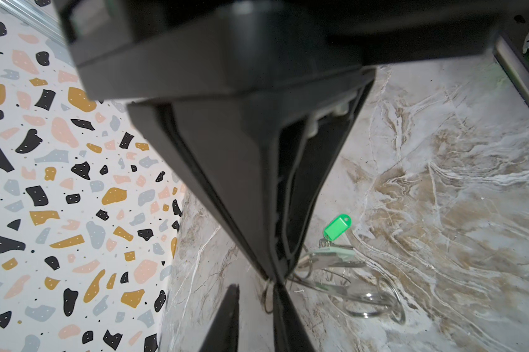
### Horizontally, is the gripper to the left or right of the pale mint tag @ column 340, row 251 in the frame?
Left.

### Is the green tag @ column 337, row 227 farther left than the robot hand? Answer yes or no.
No.

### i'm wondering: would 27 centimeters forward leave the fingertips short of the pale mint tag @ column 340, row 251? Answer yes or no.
No.

